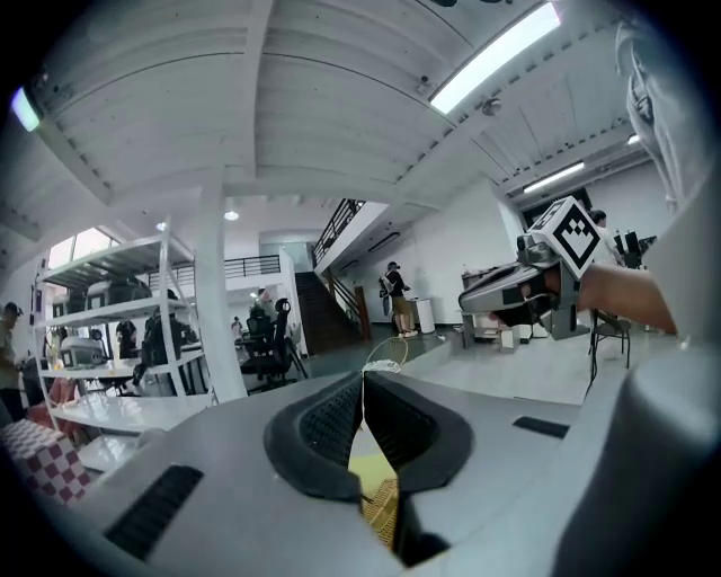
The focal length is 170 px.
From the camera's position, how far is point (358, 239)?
12.327 feet

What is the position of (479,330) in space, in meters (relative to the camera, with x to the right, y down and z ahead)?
(2.101, 0.779, 2.649)

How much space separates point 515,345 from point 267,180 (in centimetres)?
391.3

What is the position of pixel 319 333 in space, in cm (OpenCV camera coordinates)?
(-101.3, 108.9, 390.5)

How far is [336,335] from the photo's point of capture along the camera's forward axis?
3.94 meters

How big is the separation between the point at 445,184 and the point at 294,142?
95.54 inches

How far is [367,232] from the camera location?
351.3 cm

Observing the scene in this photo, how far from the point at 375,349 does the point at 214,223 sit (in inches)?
110.39

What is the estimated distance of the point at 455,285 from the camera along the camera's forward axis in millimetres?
3096

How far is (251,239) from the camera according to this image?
6.42 meters

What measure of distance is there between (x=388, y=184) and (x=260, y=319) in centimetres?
325.8

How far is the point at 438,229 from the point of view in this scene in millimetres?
3231

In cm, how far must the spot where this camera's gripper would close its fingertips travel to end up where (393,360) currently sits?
243.1

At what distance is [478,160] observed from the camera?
1.88 metres

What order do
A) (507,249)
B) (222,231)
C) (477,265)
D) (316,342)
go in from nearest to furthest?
(222,231)
(507,249)
(477,265)
(316,342)

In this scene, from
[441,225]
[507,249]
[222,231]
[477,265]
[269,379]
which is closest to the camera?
[222,231]

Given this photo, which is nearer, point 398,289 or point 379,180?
point 379,180

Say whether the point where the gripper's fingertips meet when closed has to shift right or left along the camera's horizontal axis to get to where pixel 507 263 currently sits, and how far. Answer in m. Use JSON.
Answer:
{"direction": "right", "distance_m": 2.278}

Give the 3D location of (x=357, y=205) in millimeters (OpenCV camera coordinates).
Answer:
(-108, -2056, 4029)

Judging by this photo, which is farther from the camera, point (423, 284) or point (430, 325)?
point (423, 284)

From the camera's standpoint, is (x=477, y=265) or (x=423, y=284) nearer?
(x=477, y=265)

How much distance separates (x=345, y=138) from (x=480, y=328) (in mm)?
3472

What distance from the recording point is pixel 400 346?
2822 millimetres

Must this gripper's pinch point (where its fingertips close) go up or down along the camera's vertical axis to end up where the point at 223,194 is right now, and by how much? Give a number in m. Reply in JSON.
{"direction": "up", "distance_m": 1.045}

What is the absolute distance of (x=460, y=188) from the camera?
2.62m

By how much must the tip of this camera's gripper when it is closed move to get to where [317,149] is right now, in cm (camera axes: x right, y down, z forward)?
(-49.4, -155.4, 140.7)

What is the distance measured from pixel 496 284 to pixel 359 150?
7.101 ft
